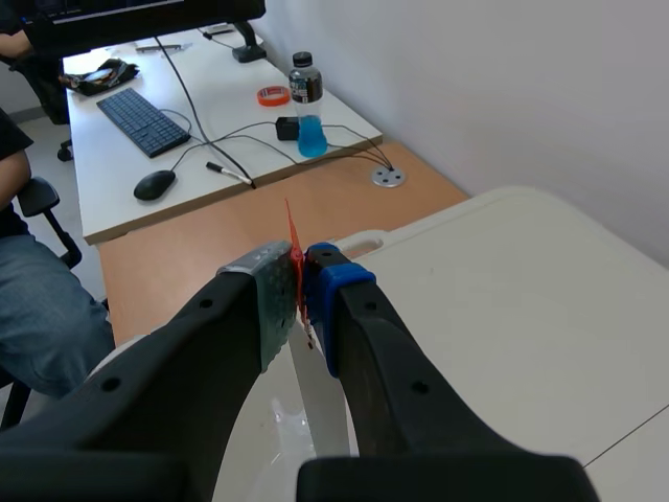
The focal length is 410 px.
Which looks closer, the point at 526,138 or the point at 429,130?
the point at 526,138

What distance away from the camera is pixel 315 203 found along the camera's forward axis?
33.35 inches

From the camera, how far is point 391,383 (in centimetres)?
6.7

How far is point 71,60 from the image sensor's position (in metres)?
1.485

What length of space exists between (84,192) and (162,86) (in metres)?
0.537

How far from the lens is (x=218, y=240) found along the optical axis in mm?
789

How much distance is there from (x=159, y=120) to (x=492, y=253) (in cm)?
98.8

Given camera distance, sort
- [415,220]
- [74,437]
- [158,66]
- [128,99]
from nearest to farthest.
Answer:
[74,437] < [415,220] < [128,99] < [158,66]

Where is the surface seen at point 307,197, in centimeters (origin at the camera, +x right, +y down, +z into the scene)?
(-6.8, -10.9, 86.3)

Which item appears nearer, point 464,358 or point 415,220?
point 464,358

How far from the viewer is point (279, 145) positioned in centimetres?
98.9

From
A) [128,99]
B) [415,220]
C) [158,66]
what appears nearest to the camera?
[415,220]

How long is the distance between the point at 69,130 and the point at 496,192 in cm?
286.9

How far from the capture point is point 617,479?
27.4 cm

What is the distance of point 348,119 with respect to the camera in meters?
1.059

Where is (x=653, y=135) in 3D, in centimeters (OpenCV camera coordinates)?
(37.1, -13.4, 47.7)

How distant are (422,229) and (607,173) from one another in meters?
0.296

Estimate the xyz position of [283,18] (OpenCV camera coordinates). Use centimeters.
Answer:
(-18.3, -74.9, 131.7)

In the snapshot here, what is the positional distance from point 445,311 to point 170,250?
0.581 m

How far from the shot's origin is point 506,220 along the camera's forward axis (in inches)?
17.95

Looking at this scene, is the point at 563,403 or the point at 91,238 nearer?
the point at 563,403

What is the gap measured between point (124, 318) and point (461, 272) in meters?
0.559

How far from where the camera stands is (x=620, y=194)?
1.776 ft
